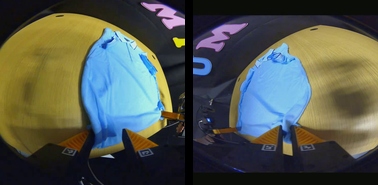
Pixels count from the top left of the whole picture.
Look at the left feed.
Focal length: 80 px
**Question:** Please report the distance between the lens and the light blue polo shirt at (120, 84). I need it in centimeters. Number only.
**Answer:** 20.8

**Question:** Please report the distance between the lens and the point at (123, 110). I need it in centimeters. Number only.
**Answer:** 18.6

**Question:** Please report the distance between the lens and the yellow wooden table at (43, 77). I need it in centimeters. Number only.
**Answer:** 13.4

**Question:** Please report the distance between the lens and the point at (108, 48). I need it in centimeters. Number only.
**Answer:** 23.3

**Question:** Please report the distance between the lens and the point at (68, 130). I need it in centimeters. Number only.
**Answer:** 12.7

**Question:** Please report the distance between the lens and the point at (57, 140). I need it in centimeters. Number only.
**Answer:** 11.3

